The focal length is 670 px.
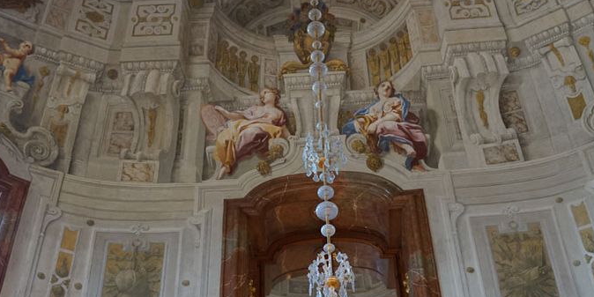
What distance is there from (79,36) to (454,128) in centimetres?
636

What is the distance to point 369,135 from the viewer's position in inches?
413

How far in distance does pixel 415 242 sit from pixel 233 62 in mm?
5157

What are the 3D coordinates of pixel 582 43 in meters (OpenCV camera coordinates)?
(4.46, -1.64, 10.56)

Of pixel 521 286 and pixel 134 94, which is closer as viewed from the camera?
pixel 521 286

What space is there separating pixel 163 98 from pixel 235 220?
2.59 m

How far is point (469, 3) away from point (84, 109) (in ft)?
22.1

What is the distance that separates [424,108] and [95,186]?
5.47 meters

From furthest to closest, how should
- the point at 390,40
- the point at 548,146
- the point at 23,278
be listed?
the point at 390,40, the point at 548,146, the point at 23,278

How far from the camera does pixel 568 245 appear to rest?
894cm

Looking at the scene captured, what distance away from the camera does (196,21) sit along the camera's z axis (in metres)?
12.4

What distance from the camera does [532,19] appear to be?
11.2 m

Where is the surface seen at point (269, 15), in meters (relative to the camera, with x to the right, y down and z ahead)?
(-0.61, -2.93, 14.83)

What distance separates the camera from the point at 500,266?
29.5 feet

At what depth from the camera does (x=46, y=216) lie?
920 cm

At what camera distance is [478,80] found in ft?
35.3

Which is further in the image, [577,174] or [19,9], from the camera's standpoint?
[19,9]

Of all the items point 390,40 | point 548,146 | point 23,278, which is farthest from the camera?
point 390,40

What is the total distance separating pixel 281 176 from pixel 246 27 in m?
5.43

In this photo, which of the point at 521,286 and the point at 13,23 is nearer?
the point at 521,286

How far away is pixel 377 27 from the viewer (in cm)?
1294

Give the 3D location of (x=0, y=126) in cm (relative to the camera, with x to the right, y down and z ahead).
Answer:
(-423, -31, 958)

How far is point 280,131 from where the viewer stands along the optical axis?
1079 centimetres
